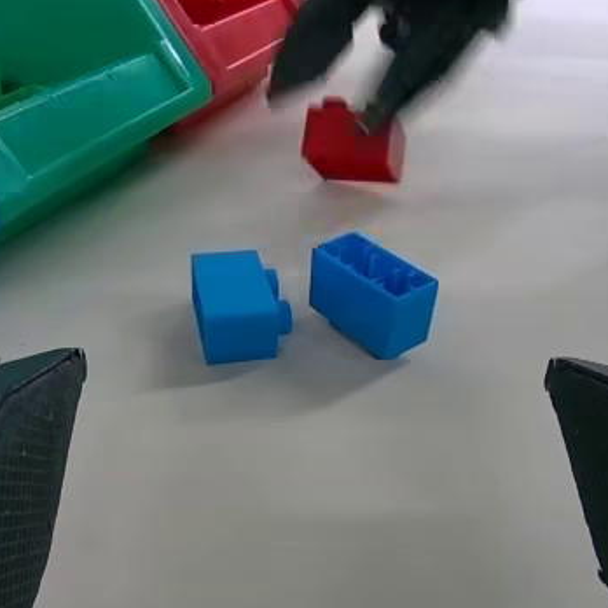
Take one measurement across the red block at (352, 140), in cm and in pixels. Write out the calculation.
Actual size ~ 3.8 cm
Opposite edges: (304, 134), (402, 148)
Size in pixels = sqrt((402 - 304)**2 + (148 - 134)**2) = 99 px
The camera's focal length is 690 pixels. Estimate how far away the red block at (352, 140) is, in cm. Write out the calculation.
Distance = focal length * actual size / size in pixels = 690 * 3.8 / 99 = 26.5 cm
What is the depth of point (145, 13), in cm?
26.4
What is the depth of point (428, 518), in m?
0.143
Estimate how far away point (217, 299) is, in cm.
18.2
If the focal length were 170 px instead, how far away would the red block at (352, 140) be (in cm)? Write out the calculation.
Distance = focal length * actual size / size in pixels = 170 * 3.8 / 99 = 6.5 cm
